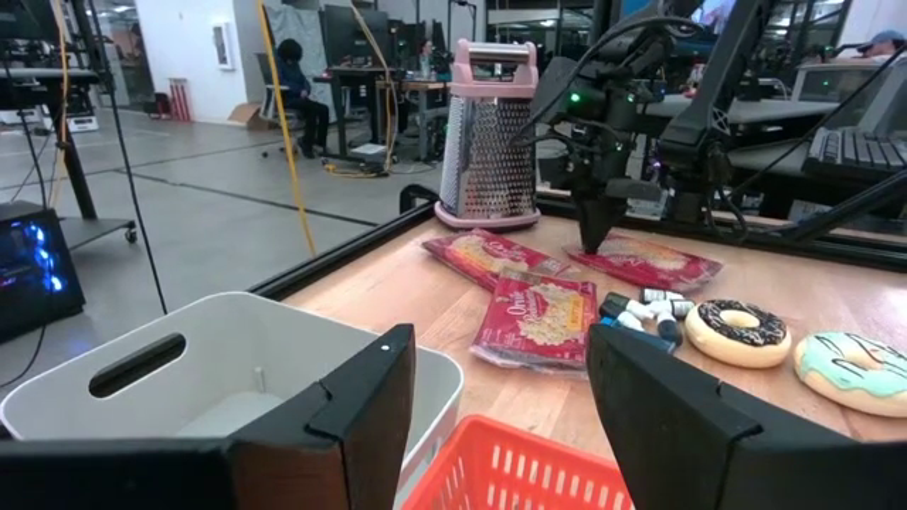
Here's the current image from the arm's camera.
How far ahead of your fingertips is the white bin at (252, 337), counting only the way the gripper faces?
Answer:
around 7.2 inches
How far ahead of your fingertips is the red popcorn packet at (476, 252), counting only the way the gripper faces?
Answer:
around 16.9 inches
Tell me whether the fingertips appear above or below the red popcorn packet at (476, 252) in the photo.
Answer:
below
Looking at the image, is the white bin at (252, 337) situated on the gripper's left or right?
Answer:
left
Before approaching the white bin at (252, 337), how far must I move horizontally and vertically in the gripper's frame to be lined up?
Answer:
left by 6.0 inches; down by 4.1 inches
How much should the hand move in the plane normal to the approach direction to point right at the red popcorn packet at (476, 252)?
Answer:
right by 0.5 inches; down by 5.0 inches
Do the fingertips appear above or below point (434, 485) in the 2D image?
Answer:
above
